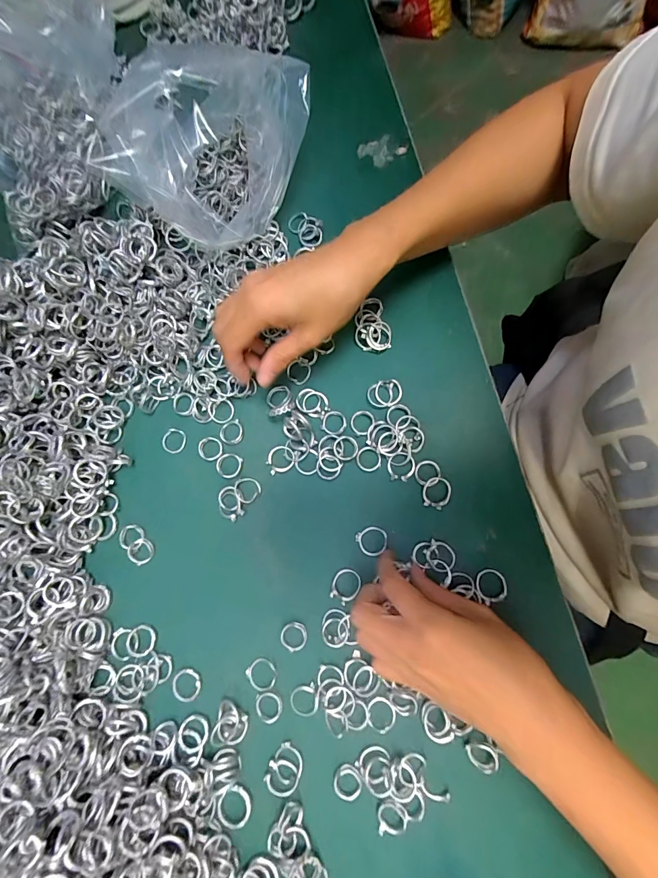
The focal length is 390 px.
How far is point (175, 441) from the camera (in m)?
0.334
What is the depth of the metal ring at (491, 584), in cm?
29.0
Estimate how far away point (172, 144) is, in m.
0.287
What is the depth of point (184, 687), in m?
0.294
